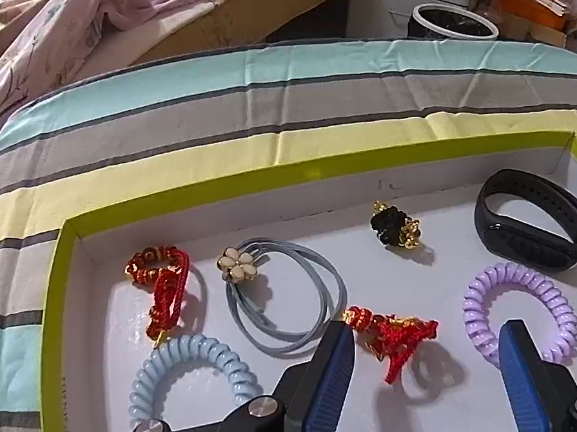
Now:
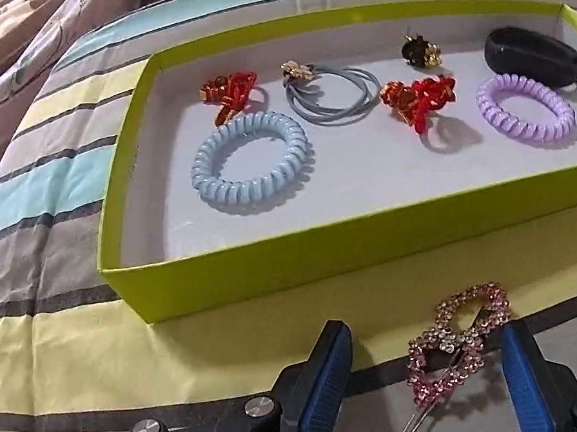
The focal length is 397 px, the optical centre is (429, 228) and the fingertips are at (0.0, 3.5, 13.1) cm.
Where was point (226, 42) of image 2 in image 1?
[152, 205]
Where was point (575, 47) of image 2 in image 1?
out of view
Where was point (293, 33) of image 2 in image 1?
[234, 194]
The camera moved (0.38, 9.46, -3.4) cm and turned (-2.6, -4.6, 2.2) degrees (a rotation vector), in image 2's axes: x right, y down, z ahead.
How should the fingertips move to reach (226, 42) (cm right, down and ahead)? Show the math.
In image 1: (152, 205)
Lens distortion: too large to triangulate
Estimated depth ≈ 18.5 cm
Right of the camera ≈ -11.5 cm
Down from the camera ≈ -10.5 cm
Offset = (right, down, depth) − fingertips = (-11.5, -10.5, 18.5) − (0.0, 3.5, 13.1) = (-11.5, -14.0, 5.4) cm
Between the fingers? no
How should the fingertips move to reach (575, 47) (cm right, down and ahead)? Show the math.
In image 1: out of view, so can't triangulate
Estimated depth ≈ 25.3 cm
Right of the camera ≈ 10.6 cm
Down from the camera ≈ -13.2 cm
Offset = (right, down, depth) − fingertips = (10.6, -13.2, 25.3) − (0.0, 3.5, 13.1) = (10.6, -16.7, 12.2) cm
Between the fingers? no
